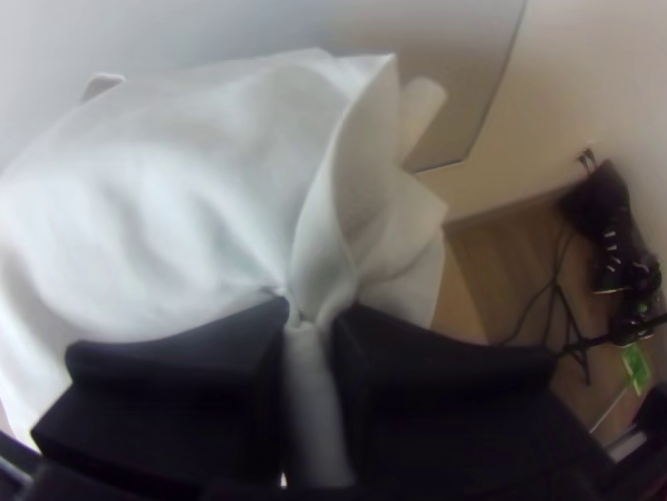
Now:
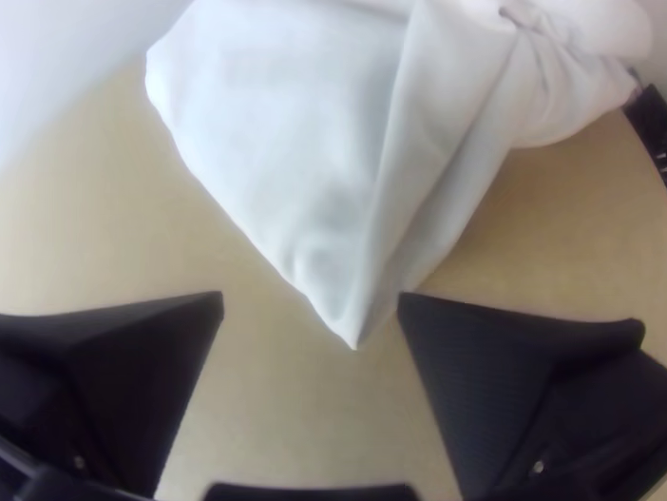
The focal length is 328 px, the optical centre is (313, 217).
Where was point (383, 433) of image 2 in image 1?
out of view
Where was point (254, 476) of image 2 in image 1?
out of view
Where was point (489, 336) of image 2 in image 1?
on the gripper
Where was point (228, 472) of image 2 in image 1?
out of view
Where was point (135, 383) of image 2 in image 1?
on the gripper
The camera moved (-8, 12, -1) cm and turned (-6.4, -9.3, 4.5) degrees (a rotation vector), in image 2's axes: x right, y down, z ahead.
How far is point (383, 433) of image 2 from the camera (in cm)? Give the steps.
Match in image 1: out of view, so can't triangulate
Depth ≈ 11.4 cm
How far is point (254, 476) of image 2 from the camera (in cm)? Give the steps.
Match in image 1: out of view, so can't triangulate
Depth ≈ 11.8 cm
